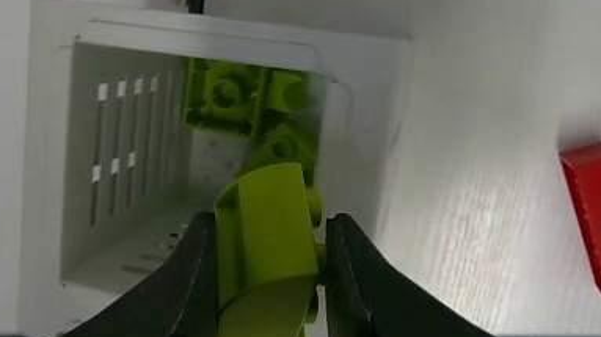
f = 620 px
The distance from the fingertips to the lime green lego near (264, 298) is 0.02 m.
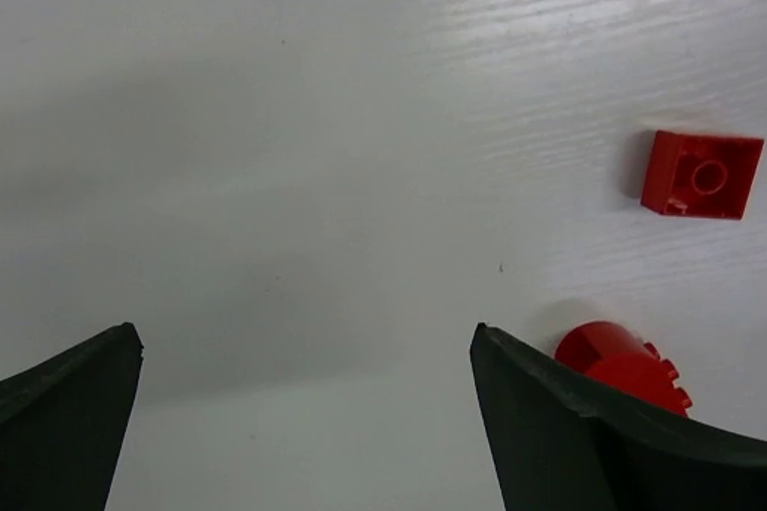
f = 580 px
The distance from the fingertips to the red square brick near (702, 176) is 0.18 m.
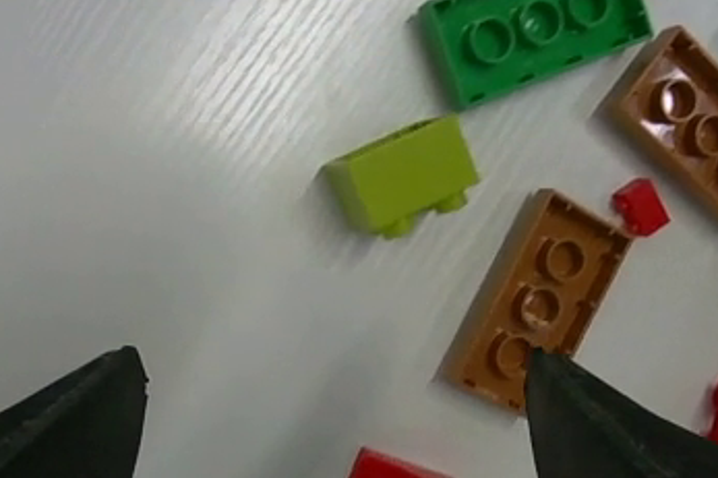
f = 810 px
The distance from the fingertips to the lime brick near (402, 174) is 0.07 m.
